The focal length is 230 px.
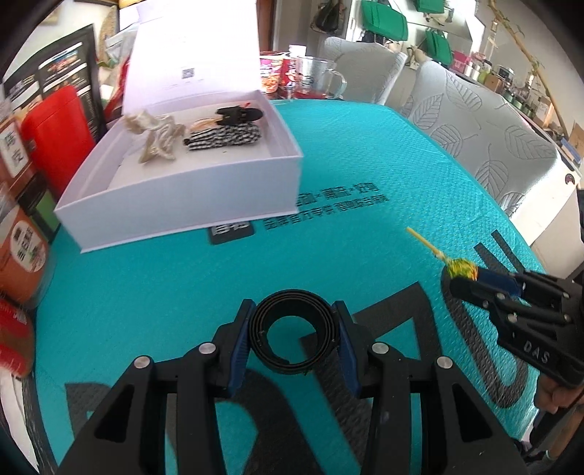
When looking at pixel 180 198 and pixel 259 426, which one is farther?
pixel 180 198

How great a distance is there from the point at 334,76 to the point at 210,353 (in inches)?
19.07

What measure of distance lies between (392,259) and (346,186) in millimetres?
94

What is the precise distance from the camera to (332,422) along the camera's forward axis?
9.9 centimetres

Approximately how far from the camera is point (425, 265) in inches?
6.77

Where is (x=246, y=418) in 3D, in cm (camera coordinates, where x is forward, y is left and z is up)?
(9.8, 2.5, -9.7)

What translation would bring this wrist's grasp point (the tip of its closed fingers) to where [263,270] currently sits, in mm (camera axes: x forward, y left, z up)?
(27, 19, 18)

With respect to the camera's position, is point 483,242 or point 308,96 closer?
point 483,242

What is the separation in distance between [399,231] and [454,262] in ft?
0.199

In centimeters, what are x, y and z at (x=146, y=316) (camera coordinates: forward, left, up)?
(12.7, 10.0, -4.8)

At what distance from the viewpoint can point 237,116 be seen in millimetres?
218

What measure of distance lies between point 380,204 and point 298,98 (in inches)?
13.37

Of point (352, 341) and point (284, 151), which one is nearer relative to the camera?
point (352, 341)

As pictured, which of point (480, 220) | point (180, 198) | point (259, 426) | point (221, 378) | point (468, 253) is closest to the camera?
point (221, 378)

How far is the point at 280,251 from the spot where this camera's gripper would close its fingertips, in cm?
5.0

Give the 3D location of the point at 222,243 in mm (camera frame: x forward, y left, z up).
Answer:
(169, 53, 2)

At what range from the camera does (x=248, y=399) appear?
0.105 m

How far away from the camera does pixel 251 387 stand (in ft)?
0.361

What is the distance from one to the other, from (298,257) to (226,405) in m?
0.113

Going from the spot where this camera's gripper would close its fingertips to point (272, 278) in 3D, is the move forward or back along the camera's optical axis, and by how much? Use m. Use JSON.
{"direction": "forward", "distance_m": 0.024}

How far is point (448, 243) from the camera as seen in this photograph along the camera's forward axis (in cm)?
19.1

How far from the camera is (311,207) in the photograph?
20.1cm

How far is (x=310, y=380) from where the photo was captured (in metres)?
0.115

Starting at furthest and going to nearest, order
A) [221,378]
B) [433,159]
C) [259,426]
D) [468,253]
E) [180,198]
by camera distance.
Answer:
[433,159]
[468,253]
[180,198]
[259,426]
[221,378]

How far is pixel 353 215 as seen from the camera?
199 millimetres

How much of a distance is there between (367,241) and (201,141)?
0.220 m

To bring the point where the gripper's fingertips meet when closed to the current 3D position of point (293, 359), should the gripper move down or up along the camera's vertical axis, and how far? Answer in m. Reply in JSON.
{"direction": "down", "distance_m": 0.032}
